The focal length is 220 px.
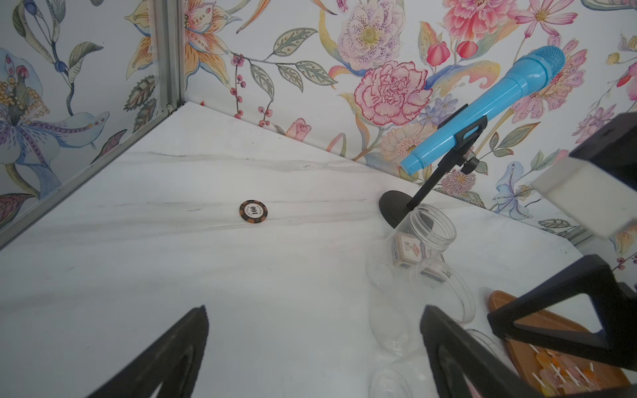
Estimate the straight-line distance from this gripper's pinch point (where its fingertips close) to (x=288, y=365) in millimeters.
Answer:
160

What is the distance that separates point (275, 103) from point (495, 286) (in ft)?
1.810

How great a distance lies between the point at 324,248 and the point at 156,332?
0.675ft

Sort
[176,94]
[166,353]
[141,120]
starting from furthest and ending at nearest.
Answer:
[176,94] → [141,120] → [166,353]

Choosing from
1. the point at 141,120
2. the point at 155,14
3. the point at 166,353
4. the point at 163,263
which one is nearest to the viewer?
the point at 166,353

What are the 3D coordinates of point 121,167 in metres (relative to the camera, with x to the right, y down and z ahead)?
(-0.263, -0.034, 0.302)

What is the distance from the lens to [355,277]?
0.310m

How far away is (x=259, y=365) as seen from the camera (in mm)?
207

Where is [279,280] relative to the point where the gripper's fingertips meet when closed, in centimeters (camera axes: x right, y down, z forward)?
(-4.3, 4.7, 17.4)

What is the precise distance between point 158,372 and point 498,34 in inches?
24.17

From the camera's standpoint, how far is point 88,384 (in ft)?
0.539

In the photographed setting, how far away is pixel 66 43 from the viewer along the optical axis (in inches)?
10.86

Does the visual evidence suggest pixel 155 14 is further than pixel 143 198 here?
Yes

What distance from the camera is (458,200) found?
59.3cm

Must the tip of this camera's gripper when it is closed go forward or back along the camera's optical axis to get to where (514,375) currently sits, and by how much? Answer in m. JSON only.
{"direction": "back", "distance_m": 0.035}

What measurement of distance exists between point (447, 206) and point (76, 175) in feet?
2.338

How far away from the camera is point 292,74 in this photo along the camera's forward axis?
0.468m

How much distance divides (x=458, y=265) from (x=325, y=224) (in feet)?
0.853

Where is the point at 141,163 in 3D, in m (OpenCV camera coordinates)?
(-0.248, -0.042, 0.318)

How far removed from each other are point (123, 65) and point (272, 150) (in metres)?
0.270

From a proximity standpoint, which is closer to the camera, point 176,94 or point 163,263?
point 163,263

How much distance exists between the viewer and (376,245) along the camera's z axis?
0.368 metres

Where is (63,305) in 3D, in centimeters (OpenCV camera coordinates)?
(-21.3, 8.9, 18.8)

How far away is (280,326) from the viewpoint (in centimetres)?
23.6

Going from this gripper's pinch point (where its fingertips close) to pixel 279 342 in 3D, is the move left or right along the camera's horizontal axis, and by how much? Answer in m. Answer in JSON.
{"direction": "left", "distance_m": 0.037}

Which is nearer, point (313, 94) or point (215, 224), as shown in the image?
point (215, 224)

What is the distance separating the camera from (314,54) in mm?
443
